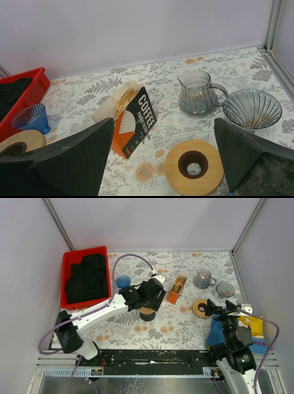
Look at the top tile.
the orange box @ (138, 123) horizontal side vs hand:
left
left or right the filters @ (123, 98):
left
